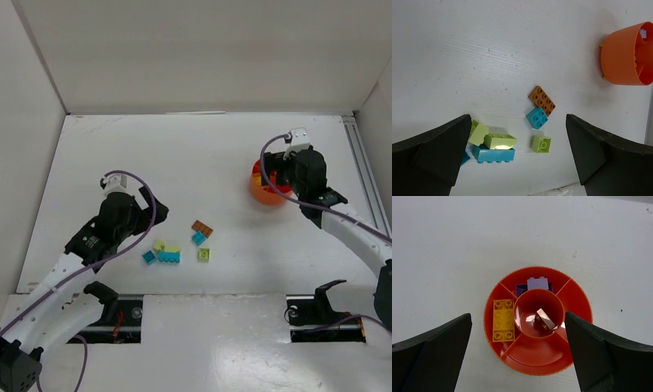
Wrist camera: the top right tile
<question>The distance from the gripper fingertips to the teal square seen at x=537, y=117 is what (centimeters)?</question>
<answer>around 16.4 centimeters</answer>
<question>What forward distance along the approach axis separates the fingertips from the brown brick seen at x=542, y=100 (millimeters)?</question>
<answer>around 122 millimeters</answer>
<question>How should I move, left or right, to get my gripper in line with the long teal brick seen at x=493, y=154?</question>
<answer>left</answer>
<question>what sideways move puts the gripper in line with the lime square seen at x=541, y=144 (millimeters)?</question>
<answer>right: 42 millimeters</answer>
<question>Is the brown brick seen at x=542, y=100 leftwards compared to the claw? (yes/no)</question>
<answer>no</answer>
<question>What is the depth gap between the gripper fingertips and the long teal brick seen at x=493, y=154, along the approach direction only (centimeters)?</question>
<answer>around 1.1 centimeters</answer>
